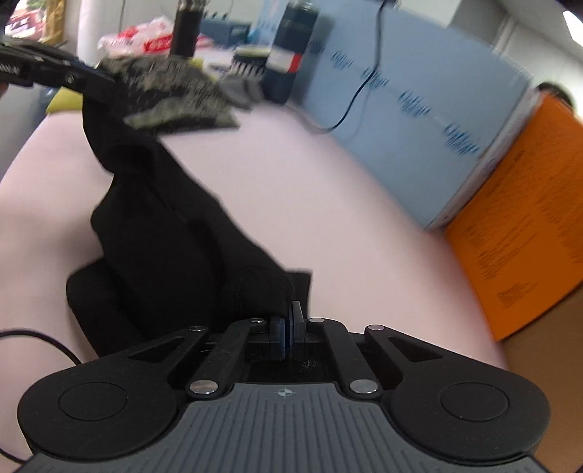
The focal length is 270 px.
The depth of the spot at (x=487, y=379) is 48 mm.
The depth at the spot at (x=66, y=174) is 258 mm.
The depth at the spot at (x=475, y=74) is 262 mm.
The spot at (x=389, y=377) sits 65 mm from the camera.
Measured from the camera, the closer of the spot at (x=417, y=357) and the spot at (x=468, y=246) is the spot at (x=417, y=357).
Seen from the camera, the spot at (x=332, y=326) lies at a depth of 95 mm.
